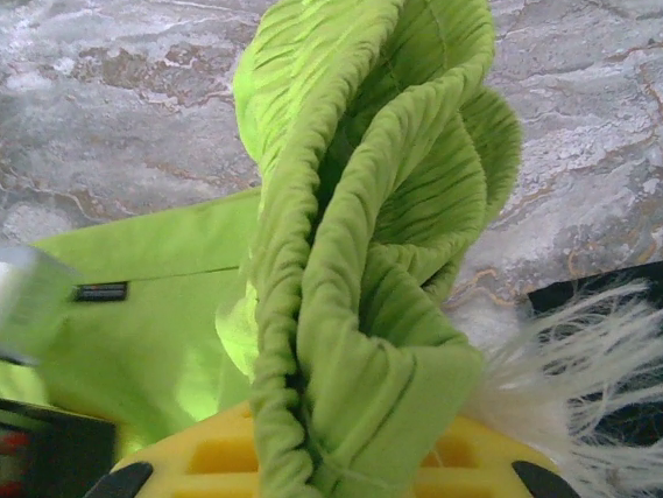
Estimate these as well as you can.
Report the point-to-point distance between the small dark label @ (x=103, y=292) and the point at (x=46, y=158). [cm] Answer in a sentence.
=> My estimate is 11.6cm.
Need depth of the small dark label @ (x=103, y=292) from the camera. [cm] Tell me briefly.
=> 26.0cm.
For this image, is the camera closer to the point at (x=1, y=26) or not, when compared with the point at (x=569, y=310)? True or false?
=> false
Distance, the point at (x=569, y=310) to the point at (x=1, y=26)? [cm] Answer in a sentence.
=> The distance is about 42.6cm.
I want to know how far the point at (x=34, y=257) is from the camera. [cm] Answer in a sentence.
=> I'd estimate 17.4cm.
